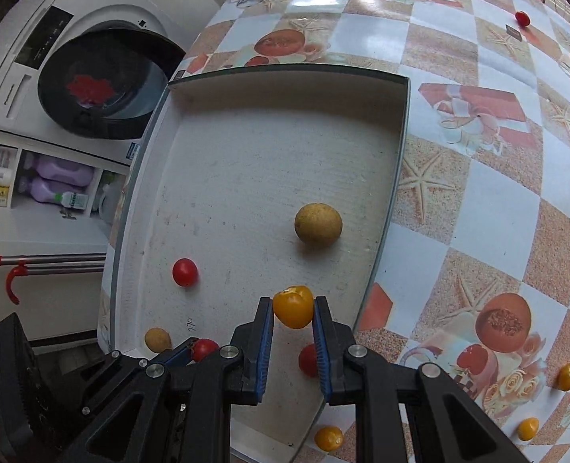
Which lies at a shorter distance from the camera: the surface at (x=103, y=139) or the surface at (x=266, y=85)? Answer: the surface at (x=266, y=85)
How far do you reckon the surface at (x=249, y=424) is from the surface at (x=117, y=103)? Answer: 98.4 cm
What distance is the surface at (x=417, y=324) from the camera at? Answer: 13.2 cm
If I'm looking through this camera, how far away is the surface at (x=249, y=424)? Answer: 16.5 cm
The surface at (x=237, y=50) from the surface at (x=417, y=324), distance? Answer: 29.8 cm
